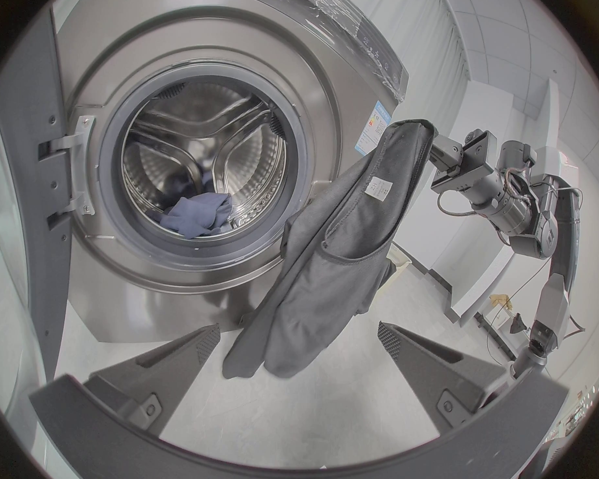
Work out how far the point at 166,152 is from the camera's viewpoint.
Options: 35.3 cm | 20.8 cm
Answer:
35.3 cm
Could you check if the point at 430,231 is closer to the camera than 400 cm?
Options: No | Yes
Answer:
Yes
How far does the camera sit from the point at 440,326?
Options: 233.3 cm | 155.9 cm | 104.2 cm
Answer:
104.2 cm
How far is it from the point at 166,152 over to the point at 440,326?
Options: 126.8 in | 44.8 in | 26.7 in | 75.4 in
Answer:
75.4 in
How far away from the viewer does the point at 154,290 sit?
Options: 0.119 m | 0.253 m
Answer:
0.253 m
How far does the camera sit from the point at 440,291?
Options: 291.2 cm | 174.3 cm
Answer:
174.3 cm
